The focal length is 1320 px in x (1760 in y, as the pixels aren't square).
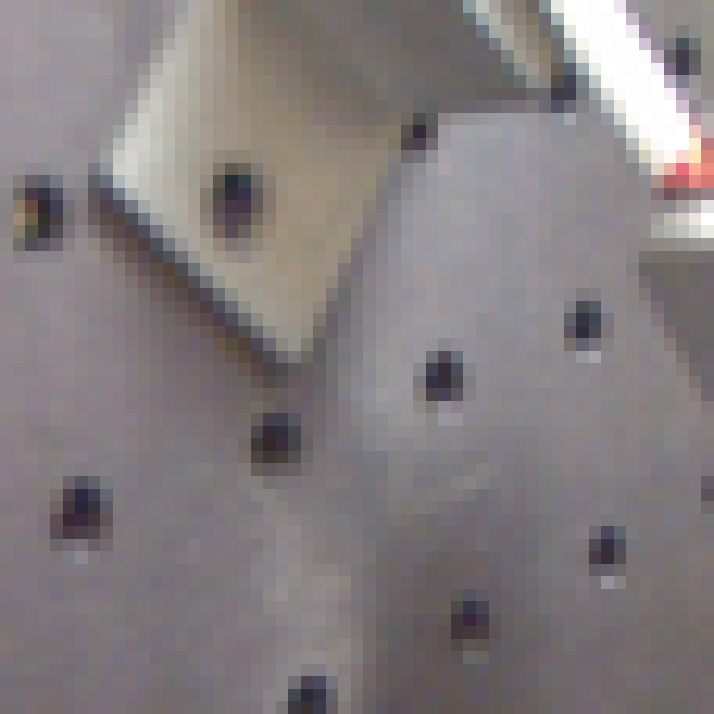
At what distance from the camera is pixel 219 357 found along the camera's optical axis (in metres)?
0.15

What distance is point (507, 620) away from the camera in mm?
173

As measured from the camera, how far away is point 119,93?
140 mm

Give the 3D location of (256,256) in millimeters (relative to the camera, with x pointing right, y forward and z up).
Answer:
(-11, 146, 8)

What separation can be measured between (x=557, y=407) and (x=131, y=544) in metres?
0.06

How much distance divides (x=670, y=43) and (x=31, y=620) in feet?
0.36

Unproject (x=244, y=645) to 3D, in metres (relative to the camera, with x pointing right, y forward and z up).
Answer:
(-0.013, 0.152, -0.025)

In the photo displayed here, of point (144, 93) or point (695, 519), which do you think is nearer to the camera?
point (144, 93)

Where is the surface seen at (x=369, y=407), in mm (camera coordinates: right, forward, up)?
(2, 160, -5)

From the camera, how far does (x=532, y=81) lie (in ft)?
0.44

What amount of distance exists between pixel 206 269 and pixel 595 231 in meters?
0.06

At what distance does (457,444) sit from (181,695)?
4.3 cm

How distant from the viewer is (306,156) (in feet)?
0.49

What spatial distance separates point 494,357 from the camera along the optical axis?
0.17 meters

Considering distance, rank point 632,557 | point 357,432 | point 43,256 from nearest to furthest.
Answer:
point 43,256, point 357,432, point 632,557

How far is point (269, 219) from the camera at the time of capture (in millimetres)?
147

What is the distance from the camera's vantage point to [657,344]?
0.612 ft

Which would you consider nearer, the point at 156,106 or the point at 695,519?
the point at 156,106

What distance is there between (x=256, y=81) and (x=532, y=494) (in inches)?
2.30

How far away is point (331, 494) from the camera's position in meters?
0.16

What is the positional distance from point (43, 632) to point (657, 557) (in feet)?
0.30

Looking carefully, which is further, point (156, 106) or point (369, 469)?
point (369, 469)

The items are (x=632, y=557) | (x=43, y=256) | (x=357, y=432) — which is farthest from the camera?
(x=632, y=557)
